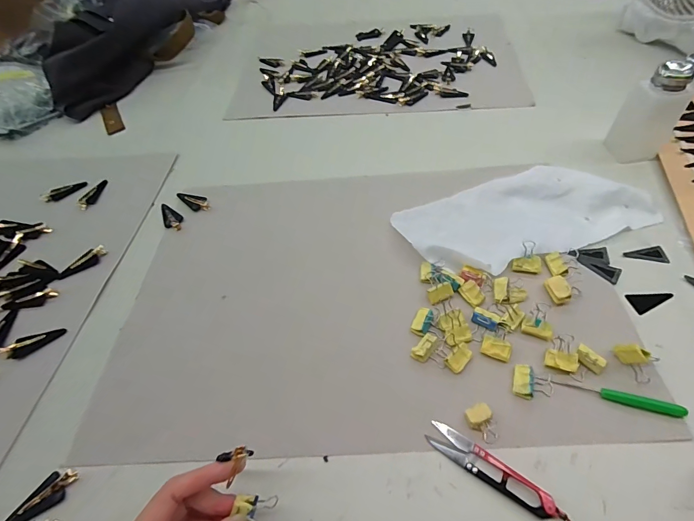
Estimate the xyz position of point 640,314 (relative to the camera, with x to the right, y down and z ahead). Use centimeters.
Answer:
(31.0, 5.6, 37.0)

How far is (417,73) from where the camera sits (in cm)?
68.4

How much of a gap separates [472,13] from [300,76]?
442mm

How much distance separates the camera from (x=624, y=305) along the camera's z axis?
377 millimetres

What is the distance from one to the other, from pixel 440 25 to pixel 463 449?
33.06 inches

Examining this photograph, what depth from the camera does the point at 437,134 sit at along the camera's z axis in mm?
595

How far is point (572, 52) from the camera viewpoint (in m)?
0.666

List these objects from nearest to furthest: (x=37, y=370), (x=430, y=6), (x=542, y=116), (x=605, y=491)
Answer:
(x=605, y=491) < (x=37, y=370) < (x=542, y=116) < (x=430, y=6)

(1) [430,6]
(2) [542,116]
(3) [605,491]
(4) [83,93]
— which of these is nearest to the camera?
(3) [605,491]

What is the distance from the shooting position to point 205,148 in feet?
2.059

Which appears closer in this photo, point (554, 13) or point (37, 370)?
point (37, 370)

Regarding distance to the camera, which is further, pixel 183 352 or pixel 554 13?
pixel 554 13

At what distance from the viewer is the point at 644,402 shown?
319 millimetres

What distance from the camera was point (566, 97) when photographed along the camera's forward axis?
600mm

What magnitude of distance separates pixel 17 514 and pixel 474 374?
16.20 inches

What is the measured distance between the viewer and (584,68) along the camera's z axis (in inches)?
24.90

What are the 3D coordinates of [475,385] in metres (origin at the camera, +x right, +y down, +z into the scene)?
(0.124, 0.119, 0.352)

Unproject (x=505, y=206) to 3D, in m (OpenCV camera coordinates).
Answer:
(0.211, -0.072, 0.470)

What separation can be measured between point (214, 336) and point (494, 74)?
650 mm

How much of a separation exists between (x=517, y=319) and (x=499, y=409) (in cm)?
9.3

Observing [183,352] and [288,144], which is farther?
[288,144]

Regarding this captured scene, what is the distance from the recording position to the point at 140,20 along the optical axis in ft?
2.529

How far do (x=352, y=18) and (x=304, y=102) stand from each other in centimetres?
29.8
